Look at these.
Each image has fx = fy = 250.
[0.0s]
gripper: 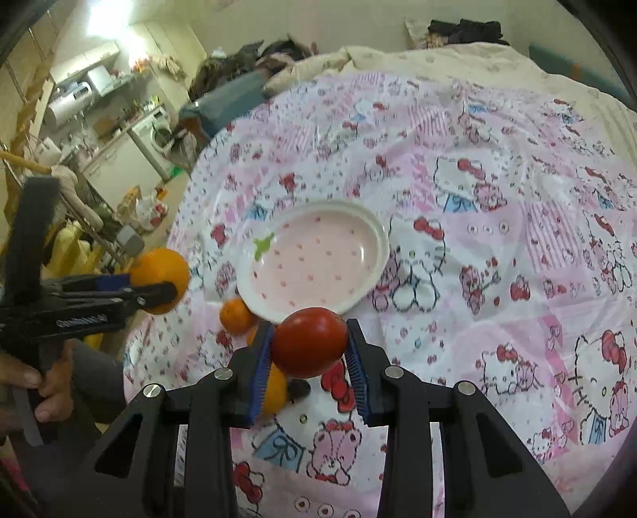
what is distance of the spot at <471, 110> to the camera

38.5 cm.

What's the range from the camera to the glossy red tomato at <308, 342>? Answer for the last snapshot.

9.6 cm.

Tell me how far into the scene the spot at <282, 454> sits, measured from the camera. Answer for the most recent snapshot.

17.9 cm.

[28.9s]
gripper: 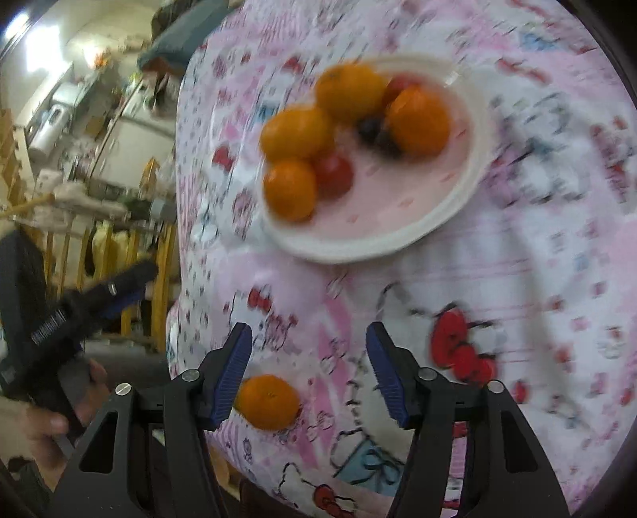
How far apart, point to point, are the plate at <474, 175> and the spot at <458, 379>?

10.9 cm.

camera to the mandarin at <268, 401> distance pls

15.2 cm.

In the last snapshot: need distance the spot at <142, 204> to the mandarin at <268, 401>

228.6 cm.

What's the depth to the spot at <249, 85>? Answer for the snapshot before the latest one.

64.4 cm.

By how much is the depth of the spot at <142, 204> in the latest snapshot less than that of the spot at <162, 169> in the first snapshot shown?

45.1 cm.

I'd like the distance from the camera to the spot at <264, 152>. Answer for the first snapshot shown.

51.7 cm.

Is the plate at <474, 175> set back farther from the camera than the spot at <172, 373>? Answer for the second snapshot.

No.

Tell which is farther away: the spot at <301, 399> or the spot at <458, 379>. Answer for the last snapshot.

The spot at <301, 399>.

